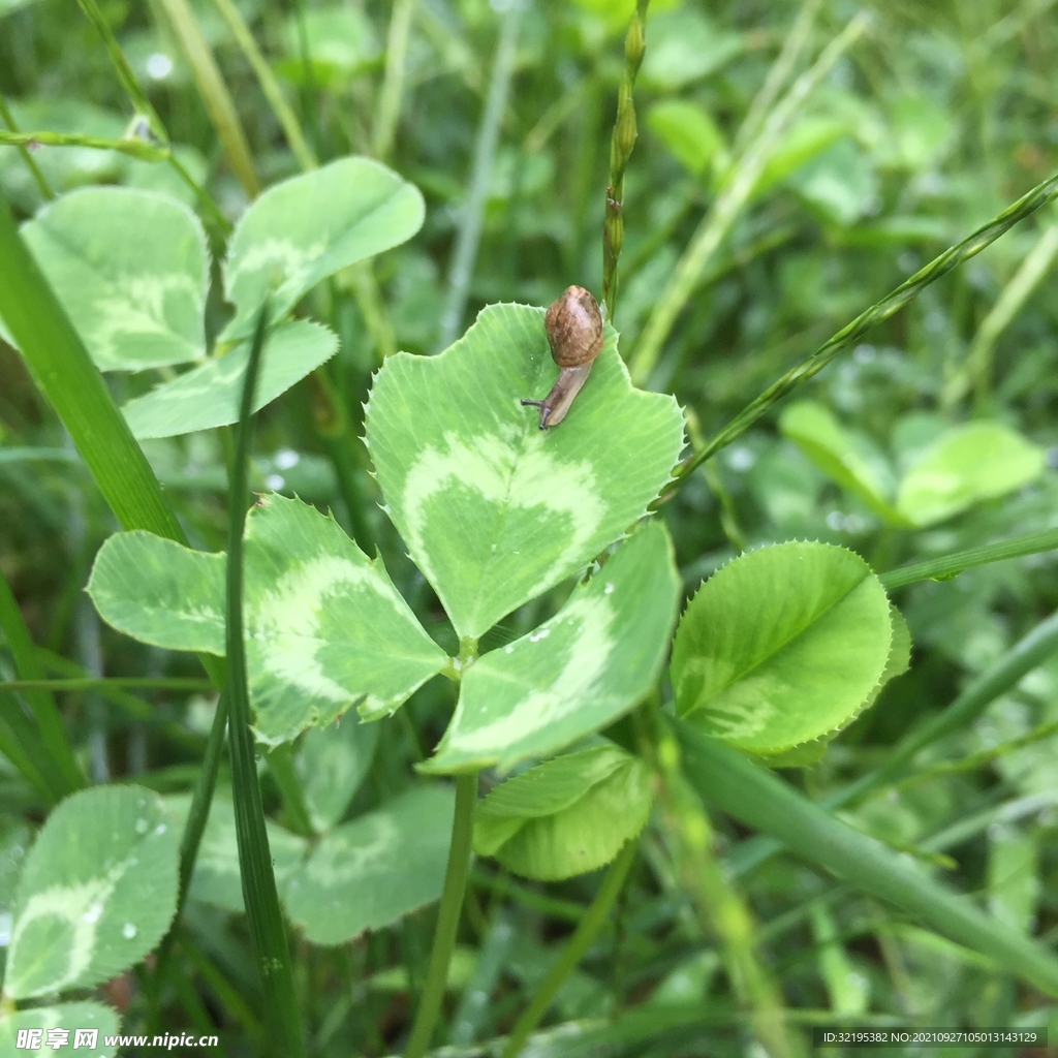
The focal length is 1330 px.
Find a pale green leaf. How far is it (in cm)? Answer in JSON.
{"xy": [284, 615], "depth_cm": 8.6}
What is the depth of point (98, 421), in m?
0.085
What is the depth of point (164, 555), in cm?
8.4
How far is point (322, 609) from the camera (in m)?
0.087
